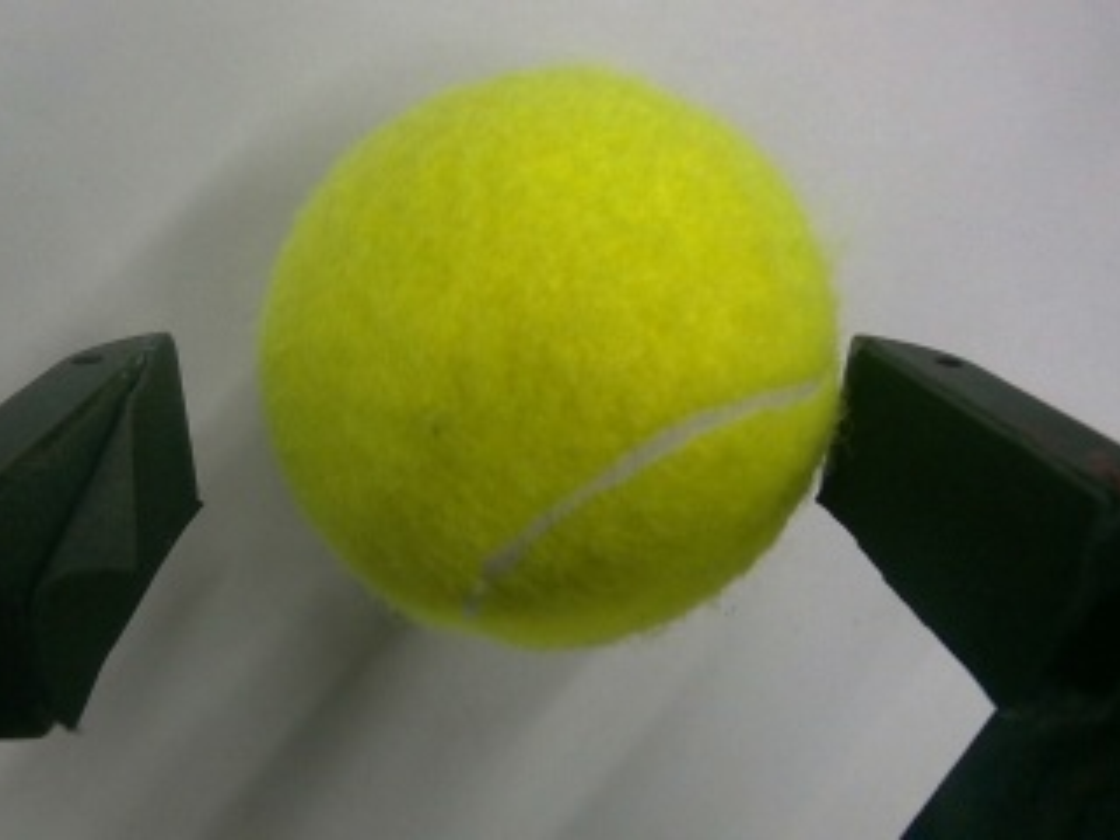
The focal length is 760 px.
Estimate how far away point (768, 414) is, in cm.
6.8
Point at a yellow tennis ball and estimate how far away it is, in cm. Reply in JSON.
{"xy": [547, 351], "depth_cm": 6.3}
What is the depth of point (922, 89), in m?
0.15
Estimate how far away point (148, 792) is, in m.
0.12
